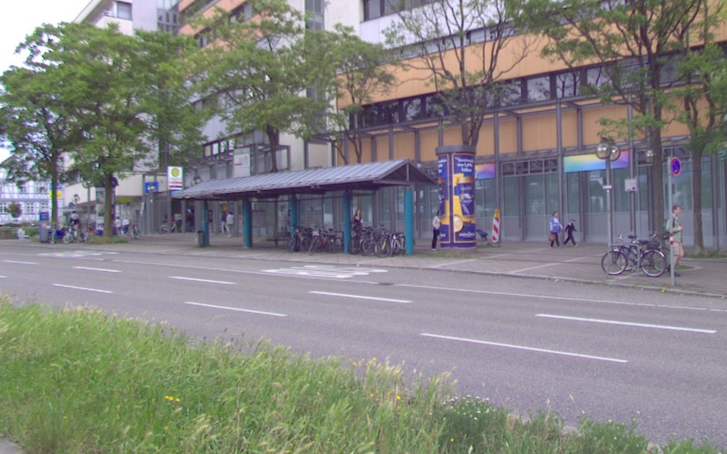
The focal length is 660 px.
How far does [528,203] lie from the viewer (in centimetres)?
3268

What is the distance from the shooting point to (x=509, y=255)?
83.3ft

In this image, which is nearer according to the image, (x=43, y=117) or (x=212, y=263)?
(x=212, y=263)

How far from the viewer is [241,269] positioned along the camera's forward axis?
23936 mm

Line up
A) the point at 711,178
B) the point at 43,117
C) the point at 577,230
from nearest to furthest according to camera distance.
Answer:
the point at 711,178, the point at 577,230, the point at 43,117

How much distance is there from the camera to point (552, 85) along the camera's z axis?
104 feet

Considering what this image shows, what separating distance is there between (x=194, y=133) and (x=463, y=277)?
88.9 feet

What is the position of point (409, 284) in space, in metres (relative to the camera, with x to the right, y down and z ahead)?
(1.30, 1.52, 18.01)

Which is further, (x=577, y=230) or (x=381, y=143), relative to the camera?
(x=381, y=143)

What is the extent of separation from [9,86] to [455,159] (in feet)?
98.5

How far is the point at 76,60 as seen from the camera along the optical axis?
3849cm

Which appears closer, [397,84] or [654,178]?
[654,178]

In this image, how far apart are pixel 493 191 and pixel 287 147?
686 inches

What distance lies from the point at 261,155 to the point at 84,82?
41.9 ft

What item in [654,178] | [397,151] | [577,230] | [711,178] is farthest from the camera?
[397,151]

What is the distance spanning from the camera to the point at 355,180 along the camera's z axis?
83.9 ft

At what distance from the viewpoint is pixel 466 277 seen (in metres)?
19.4

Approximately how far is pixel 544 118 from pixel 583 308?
21242 millimetres

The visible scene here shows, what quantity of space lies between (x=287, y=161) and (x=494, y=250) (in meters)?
19.7

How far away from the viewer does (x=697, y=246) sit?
88.2 ft

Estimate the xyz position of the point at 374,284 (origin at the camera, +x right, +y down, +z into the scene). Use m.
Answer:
(0.33, 1.52, 18.12)

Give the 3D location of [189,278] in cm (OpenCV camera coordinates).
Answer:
(-493, 143, 2001)

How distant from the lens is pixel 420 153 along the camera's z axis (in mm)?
37208
